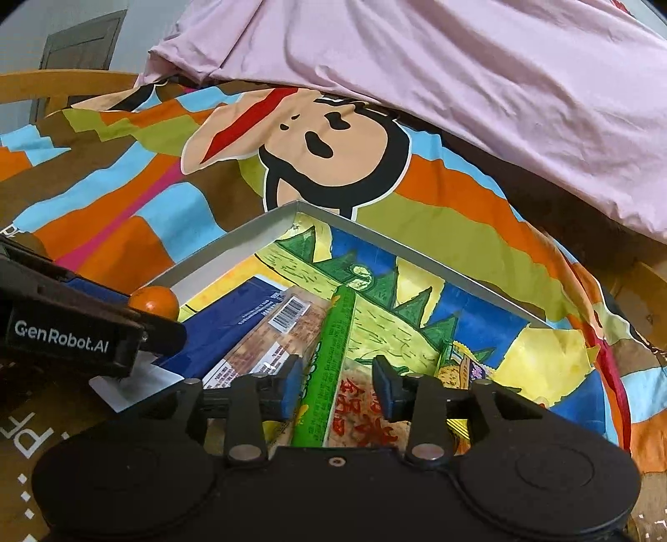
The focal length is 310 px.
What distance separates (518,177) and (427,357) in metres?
0.449

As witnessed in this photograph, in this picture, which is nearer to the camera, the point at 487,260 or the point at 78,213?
the point at 78,213

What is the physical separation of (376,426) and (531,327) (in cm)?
20.7

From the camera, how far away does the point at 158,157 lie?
310 mm

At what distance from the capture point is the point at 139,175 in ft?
0.937

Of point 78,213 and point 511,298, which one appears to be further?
point 511,298

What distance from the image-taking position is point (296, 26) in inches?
19.84

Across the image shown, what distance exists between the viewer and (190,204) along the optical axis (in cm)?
24.9

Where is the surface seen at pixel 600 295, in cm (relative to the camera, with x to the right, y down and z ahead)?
(39.3, 1.2, 34.1)

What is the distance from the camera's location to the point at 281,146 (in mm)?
360

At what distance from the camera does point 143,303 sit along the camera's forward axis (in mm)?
149

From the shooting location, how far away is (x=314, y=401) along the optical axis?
0.147 m

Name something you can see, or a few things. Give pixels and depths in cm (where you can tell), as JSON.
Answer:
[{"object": "orange-printed packet", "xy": [367, 412], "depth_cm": 16.4}, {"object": "door", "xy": [79, 42]}, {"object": "green stick", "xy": [329, 367], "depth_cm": 16.4}]

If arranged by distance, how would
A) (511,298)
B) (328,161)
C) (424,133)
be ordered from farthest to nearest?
(424,133), (328,161), (511,298)

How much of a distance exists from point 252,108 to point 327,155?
0.499 feet

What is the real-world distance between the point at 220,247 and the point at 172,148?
0.192 meters

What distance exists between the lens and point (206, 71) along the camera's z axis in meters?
0.517

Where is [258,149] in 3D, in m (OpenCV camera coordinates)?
(-0.096, -0.168, 0.345)
